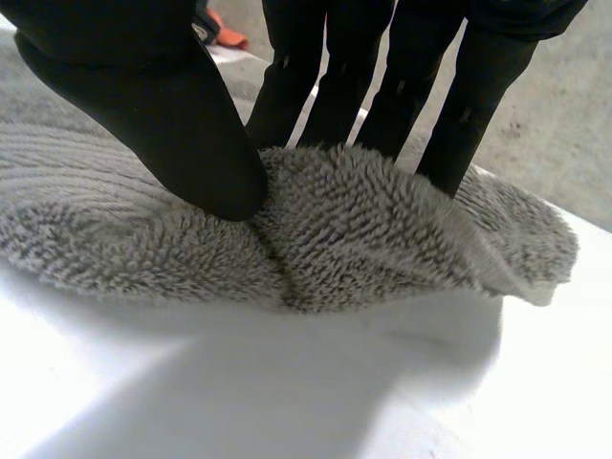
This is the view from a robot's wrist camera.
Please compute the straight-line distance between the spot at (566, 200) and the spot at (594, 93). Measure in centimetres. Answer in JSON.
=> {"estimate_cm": 14.9}
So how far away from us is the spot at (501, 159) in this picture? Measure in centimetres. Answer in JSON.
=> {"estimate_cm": 58.4}
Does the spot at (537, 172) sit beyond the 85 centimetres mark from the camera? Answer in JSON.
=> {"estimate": false}
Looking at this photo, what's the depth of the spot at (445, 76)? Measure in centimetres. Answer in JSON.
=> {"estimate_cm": 59.2}
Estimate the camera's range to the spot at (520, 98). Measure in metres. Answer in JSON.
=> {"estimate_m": 0.550}
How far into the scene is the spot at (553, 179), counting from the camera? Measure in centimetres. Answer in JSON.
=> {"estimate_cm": 55.6}
